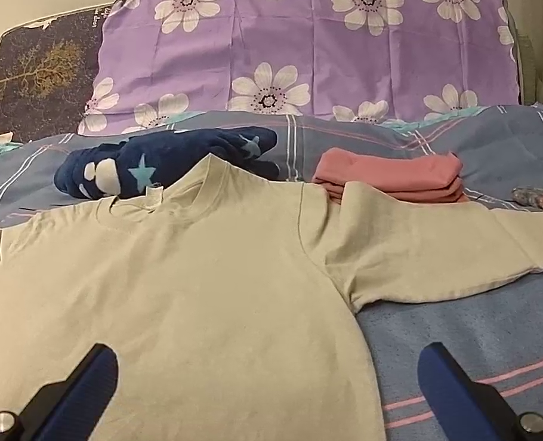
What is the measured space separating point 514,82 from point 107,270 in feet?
4.265

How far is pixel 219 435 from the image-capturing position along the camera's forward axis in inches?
7.66

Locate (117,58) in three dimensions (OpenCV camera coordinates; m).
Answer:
(-0.513, -0.549, 1.069)

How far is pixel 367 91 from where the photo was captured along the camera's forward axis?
1026 millimetres

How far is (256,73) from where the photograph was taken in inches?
41.15

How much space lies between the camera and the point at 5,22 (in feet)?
3.574

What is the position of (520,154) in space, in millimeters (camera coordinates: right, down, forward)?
(500, -139, 608)

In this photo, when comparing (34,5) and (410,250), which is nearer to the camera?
(410,250)

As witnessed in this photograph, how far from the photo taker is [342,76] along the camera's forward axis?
1.032 meters

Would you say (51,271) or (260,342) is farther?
(51,271)

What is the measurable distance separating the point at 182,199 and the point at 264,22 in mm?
844

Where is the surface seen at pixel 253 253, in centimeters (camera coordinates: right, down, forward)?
(-1.7, 3.1, 35.1)

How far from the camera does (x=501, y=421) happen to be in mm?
63

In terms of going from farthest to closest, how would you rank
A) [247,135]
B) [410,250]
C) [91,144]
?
1. [91,144]
2. [247,135]
3. [410,250]

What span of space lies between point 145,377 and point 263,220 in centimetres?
21.6

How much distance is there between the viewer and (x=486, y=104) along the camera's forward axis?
1.003 meters

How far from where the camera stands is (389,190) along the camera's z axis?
410 millimetres

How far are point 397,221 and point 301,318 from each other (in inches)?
6.39

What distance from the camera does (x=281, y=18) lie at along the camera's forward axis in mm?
1028

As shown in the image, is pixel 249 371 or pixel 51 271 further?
pixel 51 271

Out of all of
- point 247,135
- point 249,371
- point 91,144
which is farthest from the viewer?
point 91,144

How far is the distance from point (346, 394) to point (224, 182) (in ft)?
0.982

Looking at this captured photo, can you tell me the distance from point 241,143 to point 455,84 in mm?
868
